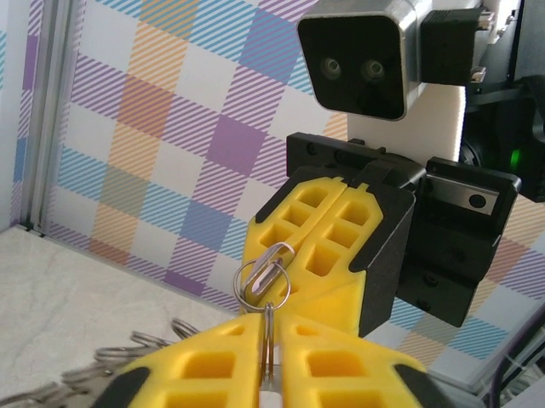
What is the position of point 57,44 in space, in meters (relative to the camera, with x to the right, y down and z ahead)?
(-0.346, -0.264, 0.544)

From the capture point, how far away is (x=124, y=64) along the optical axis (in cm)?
57.1

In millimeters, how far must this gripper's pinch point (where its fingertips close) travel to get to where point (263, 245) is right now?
38

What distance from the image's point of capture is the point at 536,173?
18.6 cm

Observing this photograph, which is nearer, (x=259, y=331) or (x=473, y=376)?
(x=259, y=331)

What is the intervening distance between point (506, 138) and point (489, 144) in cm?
1.1

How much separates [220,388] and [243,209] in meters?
0.59

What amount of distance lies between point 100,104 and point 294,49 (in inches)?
14.13

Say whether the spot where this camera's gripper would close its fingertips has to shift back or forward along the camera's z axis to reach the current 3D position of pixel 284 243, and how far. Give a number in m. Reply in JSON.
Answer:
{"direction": "forward", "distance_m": 0.022}

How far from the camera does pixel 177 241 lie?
0.69 metres

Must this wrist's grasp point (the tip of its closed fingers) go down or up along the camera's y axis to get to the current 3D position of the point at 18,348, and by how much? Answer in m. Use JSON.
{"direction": "down", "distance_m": 0.157}

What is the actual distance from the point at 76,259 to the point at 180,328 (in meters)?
0.24

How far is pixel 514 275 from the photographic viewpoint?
63.5 centimetres

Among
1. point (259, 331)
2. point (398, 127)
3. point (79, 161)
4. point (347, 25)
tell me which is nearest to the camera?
point (259, 331)

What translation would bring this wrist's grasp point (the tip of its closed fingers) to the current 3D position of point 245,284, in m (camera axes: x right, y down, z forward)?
(-0.008, -0.010, 0.014)

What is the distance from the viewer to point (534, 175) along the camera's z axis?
18.8 centimetres

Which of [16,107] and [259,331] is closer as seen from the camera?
[259,331]

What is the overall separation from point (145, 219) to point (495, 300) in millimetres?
721

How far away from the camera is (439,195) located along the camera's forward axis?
140mm

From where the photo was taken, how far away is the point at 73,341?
1.576 feet

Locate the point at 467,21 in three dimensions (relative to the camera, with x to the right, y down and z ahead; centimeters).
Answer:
(6.1, -5.6, 10.0)

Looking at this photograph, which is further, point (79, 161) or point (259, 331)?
point (79, 161)

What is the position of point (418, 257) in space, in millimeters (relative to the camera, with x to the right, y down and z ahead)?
(67, 24, 149)

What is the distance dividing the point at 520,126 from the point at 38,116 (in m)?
0.69

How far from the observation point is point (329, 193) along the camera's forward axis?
13.2cm

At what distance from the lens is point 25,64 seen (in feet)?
1.74

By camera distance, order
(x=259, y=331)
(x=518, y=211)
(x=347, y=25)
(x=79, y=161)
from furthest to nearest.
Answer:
1. (x=79, y=161)
2. (x=518, y=211)
3. (x=347, y=25)
4. (x=259, y=331)
